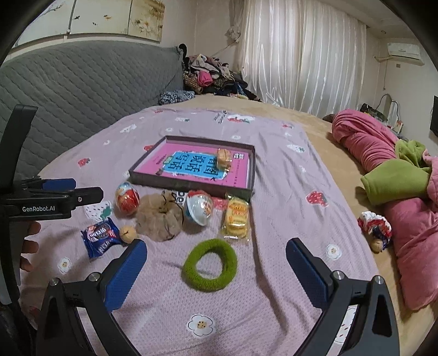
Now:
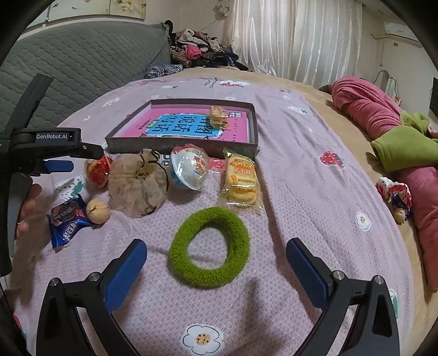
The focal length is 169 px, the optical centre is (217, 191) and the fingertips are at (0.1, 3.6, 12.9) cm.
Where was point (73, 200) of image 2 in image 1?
[105, 222]
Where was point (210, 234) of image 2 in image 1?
[211, 256]
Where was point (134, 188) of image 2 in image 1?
[158, 220]
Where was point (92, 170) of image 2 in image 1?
[123, 201]
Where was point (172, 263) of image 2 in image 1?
[185, 274]
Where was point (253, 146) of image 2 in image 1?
[249, 191]
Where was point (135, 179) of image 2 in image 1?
[159, 213]
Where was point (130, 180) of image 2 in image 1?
[155, 214]
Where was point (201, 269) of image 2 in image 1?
[204, 278]
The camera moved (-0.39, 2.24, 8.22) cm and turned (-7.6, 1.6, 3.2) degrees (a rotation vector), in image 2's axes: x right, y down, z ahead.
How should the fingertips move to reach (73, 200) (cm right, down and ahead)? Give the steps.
Same point in image 1: (105, 222)
Lens distortion: too large to triangulate
Estimated depth ≈ 17.8 cm
Right of the camera ≈ -20.9 cm
Down from the camera ≈ 1.3 cm
From the fingertips = (right, down, depth) − fingertips = (-20.9, 1.3, 17.8) − (0.1, 3.6, 12.9) = (-21.0, -2.3, 4.9) cm
Would closing now pinch that exact spot? no
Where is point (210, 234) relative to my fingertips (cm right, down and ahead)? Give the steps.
Same point in image 1: (211, 256)
Lens distortion: small
Without the rotation = (211, 256) rotated by (7.6, -1.6, -3.2) degrees = (209, 232)
Shift in y = 232 − 234 = -2 px, too small to triangulate
Estimated depth ≈ 17.1 cm
Right of the camera = (x − centre x) × depth / focal length = (210 − 217) × 17.1 / 169 = -0.7 cm
Down from the camera = (y − centre y) × depth / focal length = (234 − 191) × 17.1 / 169 = 4.4 cm
From the fingertips = (right, down, depth) − fingertips = (-0.7, 4.4, 17.1) − (0.1, 3.6, 12.9) = (-0.8, 0.8, 4.2) cm
Would closing now pinch that exact spot? no
